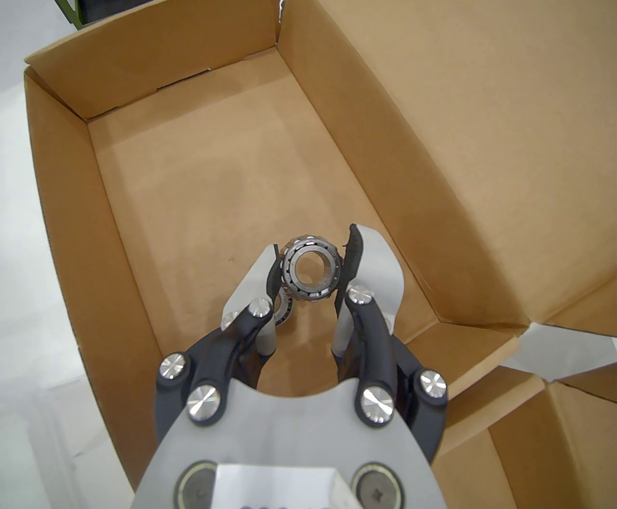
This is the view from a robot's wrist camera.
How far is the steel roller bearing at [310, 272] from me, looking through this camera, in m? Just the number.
0.176

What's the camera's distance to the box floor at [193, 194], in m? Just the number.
0.188

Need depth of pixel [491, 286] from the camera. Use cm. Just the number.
12.3

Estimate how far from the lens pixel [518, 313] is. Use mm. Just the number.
115

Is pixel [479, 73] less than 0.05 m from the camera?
No

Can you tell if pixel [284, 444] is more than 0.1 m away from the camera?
No

